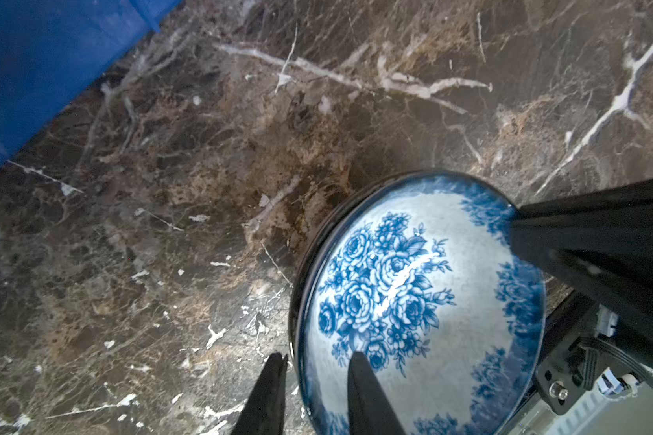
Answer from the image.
(1) Relative to the hand, does the blue-floral bowl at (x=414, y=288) fall on the left or right?
Solution: The blue-floral bowl? right.
(2) What's the depth of the blue-floral bowl in this frame?
Solution: It's roughly 14.8 centimeters from the lens.
